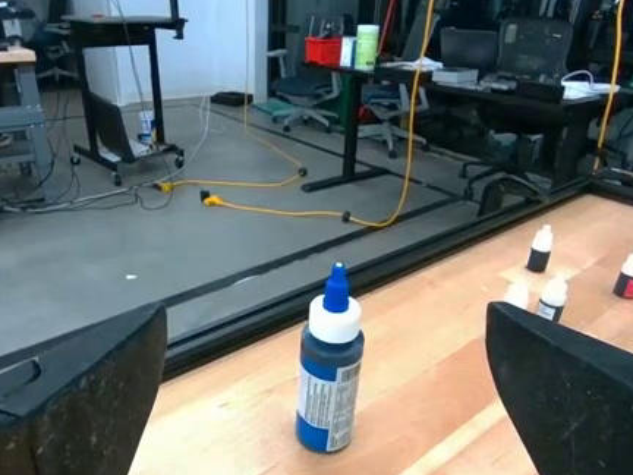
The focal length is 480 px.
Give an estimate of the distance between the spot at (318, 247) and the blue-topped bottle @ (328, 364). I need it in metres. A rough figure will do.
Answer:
2.0
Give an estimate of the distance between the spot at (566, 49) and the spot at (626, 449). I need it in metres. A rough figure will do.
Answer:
3.2
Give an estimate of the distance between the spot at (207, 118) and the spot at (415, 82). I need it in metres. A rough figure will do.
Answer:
2.6
